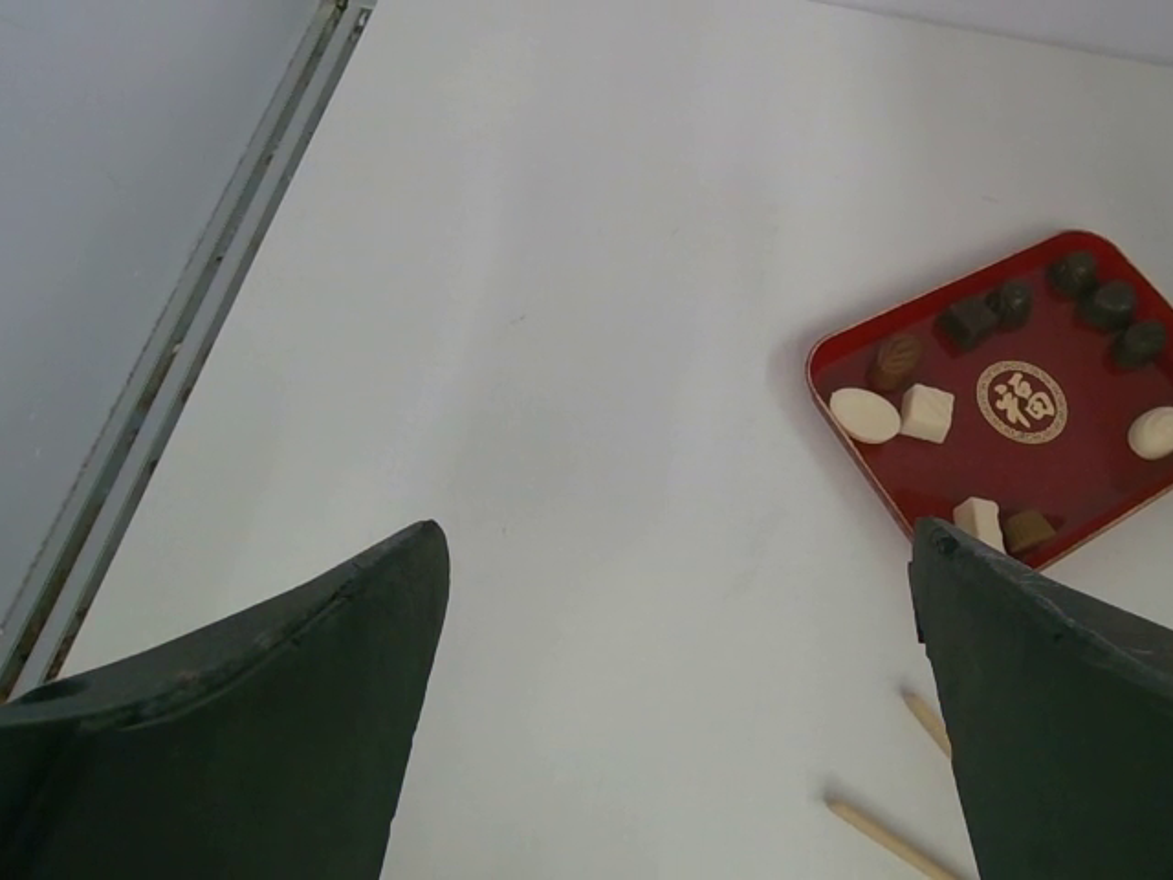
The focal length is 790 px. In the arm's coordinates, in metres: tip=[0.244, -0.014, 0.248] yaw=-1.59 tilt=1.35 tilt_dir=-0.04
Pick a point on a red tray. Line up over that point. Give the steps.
Red tray: at (1073, 475)
Going straight down, the gripper lands at: (632, 718)
Gap right in the picture ≈ 0.244 m
Gap up in the picture ≈ 0.134 m
Picture right, in the arm's axes = (cos(yaw), sin(yaw)) = (cos(-1.59), sin(-1.59)) = (-0.019, -1.000)
Picture up, in the arm's axes = (-sin(yaw), cos(yaw)) = (1.000, -0.019)
Move = gap right × picture right + gap up × picture up = 0.244 × (-0.019, -1.000) + 0.134 × (1.000, -0.019) = (0.129, -0.247) m
Target = tip + move = (0.244, -0.014) + (0.129, -0.247) = (0.373, -0.261) m
Distance to move = √(0.129² + (-0.247)²) = 0.279 m
Lined up to begin with (within 0.02 m)? 0.279 ≥ 0.02, so no
